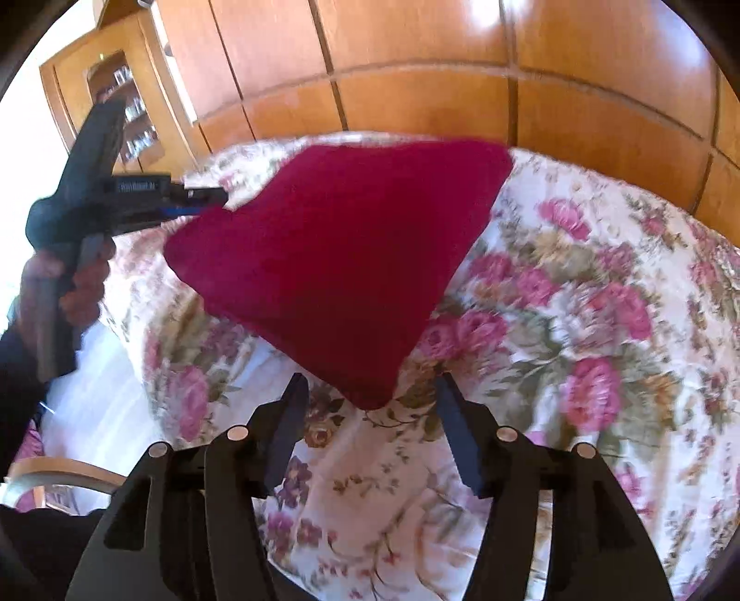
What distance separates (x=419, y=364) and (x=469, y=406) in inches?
2.99

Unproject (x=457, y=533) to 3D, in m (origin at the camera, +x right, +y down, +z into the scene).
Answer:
(0.043, 0.110, 0.100)

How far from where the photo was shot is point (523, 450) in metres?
0.065

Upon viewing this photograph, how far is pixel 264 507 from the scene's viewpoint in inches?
4.81

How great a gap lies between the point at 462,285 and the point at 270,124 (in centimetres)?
75.1

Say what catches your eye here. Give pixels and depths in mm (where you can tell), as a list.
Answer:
- bed (578, 324): 156 mm
- red cloth (332, 259)

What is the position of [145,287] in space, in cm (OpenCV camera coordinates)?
(-29.0, -2.5, 28.7)

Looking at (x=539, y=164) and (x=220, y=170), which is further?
(x=220, y=170)

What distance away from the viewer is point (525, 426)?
0.127 metres

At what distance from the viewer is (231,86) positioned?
573 mm

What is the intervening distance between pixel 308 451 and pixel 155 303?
25.4 cm

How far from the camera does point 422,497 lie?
11.6cm

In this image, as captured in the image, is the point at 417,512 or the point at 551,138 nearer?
the point at 417,512

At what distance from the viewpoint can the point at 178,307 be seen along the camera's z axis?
9.50 inches

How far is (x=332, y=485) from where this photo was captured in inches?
5.02

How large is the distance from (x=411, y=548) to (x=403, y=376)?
0.098 metres

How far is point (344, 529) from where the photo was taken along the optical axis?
0.364 ft

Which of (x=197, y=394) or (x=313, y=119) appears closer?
(x=197, y=394)
